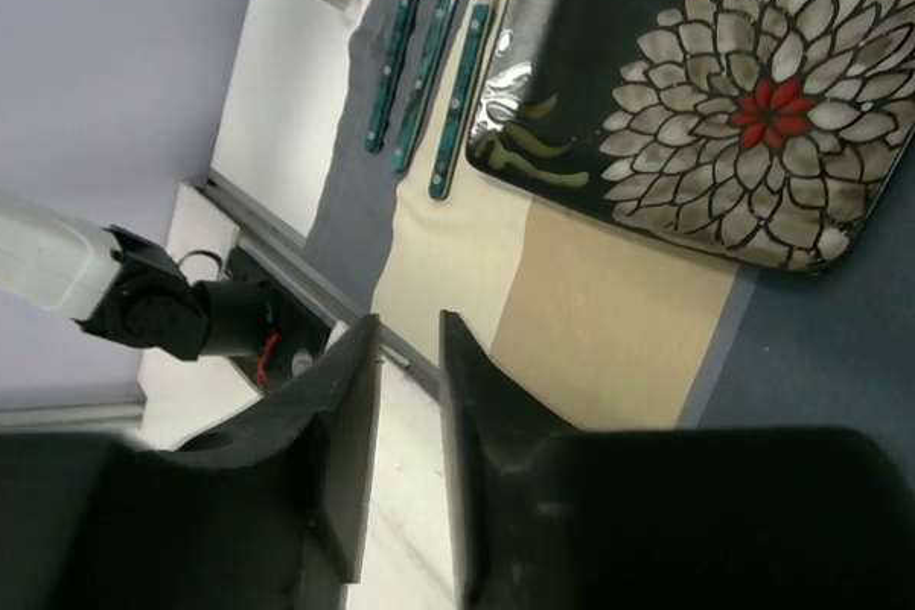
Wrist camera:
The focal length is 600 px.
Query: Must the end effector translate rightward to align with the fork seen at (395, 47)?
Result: No
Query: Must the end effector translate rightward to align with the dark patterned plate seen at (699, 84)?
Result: Yes
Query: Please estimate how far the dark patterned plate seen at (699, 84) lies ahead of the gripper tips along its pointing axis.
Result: I'd say 12.8 centimeters.
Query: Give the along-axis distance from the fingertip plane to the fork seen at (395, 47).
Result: Something like 28.2 centimeters.
